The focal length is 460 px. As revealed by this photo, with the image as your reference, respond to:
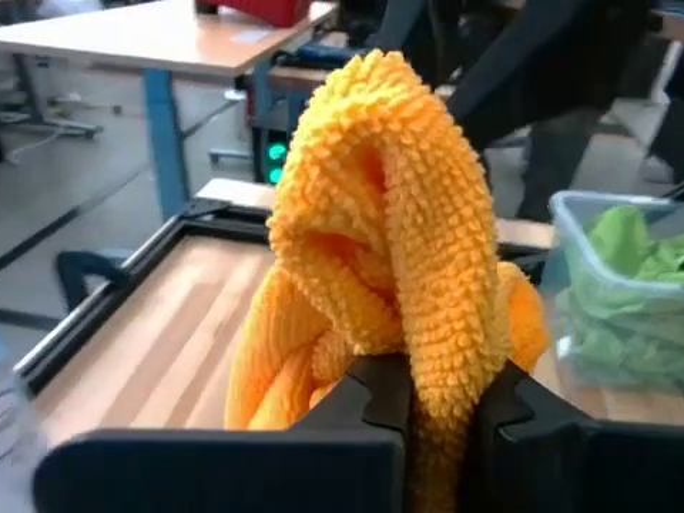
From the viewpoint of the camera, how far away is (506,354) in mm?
78

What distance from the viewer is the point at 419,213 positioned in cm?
8.0

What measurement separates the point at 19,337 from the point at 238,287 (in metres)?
1.510

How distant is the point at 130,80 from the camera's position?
4.569 metres

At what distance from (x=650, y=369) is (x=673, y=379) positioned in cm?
3.1

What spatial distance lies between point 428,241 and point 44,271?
232.3 cm

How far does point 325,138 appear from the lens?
83 millimetres

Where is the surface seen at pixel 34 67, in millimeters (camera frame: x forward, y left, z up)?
(3291, 2066, 1277)

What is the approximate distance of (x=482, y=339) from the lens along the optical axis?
0.074 meters

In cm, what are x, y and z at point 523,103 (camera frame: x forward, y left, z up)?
(15.3, -6.2, 5.2)

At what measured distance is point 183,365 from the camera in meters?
0.479

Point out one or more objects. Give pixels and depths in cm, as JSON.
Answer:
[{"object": "orange towel", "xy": [438, 372], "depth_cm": 7.5}]

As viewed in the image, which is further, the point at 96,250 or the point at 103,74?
the point at 103,74

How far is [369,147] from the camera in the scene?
0.270 feet

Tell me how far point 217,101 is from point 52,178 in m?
1.509

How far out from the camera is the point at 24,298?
187.7cm

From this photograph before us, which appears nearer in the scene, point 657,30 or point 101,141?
point 657,30

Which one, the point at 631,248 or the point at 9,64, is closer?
the point at 631,248
